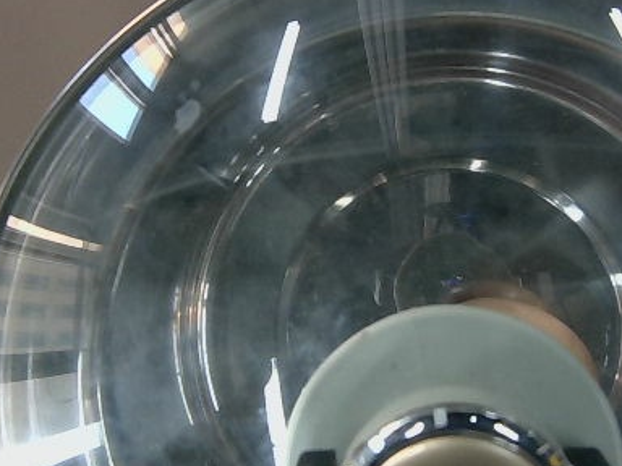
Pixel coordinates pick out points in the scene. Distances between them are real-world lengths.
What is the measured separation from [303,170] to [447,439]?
0.136 metres

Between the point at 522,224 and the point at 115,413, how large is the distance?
5.67 inches

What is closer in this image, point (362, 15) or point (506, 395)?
point (506, 395)

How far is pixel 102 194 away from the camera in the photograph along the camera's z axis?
0.708ft

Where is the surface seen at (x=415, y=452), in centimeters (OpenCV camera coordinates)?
(1.9, 3.9, 13.3)

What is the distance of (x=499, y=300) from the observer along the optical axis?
25.6 centimetres

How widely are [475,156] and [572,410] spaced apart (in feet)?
0.384

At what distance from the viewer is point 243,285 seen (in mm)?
261

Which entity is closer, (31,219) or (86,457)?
(31,219)

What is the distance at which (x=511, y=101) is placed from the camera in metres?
0.235

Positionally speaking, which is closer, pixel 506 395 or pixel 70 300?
pixel 506 395

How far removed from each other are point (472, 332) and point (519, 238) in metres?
0.106

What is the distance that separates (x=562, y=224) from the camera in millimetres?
249

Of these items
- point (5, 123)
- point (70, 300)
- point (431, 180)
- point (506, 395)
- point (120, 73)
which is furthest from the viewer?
point (5, 123)

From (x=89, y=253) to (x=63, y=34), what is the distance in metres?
0.164

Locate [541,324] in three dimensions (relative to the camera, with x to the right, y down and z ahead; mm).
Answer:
(78, 31, 249)

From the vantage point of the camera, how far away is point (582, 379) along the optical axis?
15.6 cm

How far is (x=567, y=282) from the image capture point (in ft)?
0.826

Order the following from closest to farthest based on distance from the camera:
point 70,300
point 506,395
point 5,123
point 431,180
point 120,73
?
point 506,395, point 120,73, point 70,300, point 431,180, point 5,123

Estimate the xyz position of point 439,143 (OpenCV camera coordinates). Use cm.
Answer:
(4.4, -3.0, 25.0)

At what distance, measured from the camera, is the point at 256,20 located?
0.668 ft

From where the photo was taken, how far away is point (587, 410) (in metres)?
0.153

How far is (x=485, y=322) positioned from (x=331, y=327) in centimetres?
11.3
